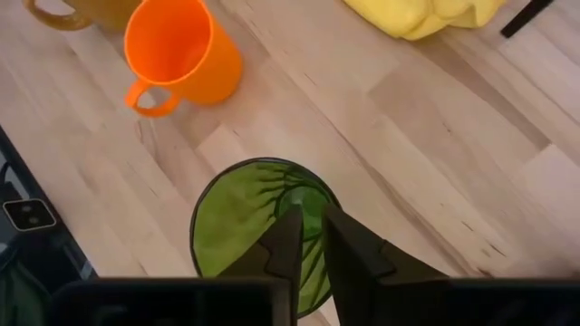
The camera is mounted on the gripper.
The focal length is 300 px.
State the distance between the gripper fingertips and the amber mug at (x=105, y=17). The gap is 367 mm.
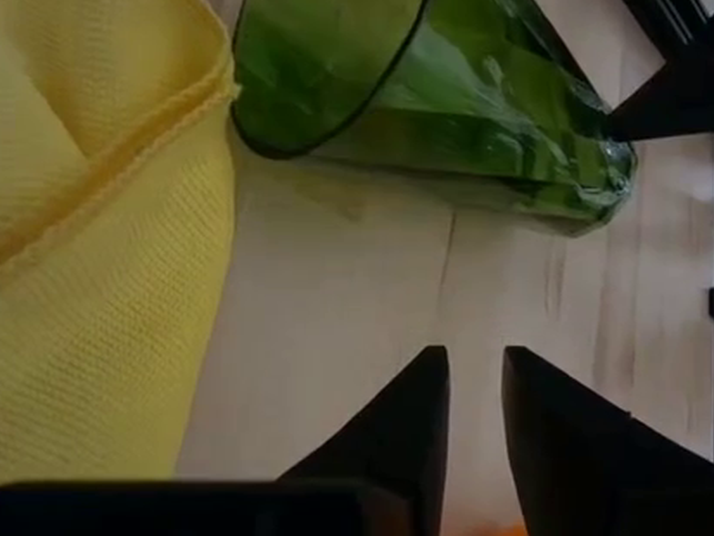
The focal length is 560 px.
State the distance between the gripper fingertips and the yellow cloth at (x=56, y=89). The gap is 101 mm.
